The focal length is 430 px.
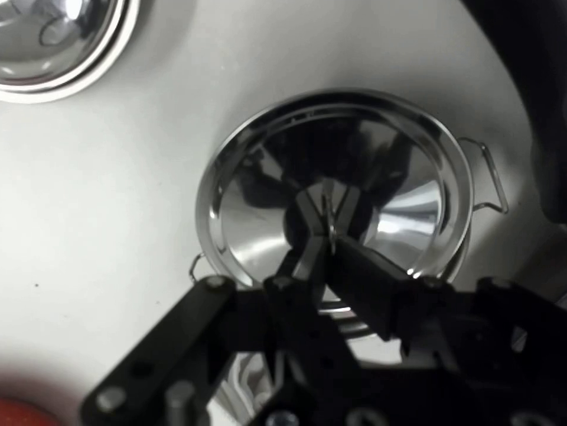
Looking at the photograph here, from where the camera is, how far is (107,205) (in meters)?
0.21

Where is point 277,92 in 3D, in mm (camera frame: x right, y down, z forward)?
(-3, -53, 190)

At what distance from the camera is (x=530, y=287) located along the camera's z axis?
22.1 cm

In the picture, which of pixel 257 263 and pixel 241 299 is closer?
pixel 241 299

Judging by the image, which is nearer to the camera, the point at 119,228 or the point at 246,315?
the point at 246,315

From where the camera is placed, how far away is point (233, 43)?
18.2 cm

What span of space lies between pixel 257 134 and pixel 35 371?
0.665 ft

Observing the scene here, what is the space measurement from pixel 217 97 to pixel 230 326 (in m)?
0.11

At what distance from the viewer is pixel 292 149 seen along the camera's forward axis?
18.5cm

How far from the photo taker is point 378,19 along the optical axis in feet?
0.59

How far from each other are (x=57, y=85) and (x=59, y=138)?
3.4 cm

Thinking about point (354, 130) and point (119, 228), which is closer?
point (354, 130)

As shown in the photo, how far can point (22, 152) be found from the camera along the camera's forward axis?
199mm

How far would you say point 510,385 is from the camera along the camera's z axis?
8.5 centimetres

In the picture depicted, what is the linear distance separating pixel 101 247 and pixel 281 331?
0.15 m

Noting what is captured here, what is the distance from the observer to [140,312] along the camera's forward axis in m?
0.23

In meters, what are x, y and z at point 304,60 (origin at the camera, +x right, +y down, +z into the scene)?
(0.009, -0.065, 0.185)

